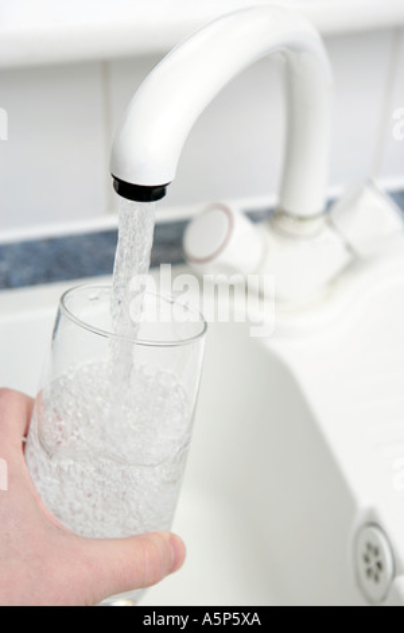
Input: width of the faucet handle located at (222,241)? [inches]
Output: 1.8 inches.
Input: Depth of the faucet handle located at (222,241) from the viewer? [inches]
Output: 32.3 inches.
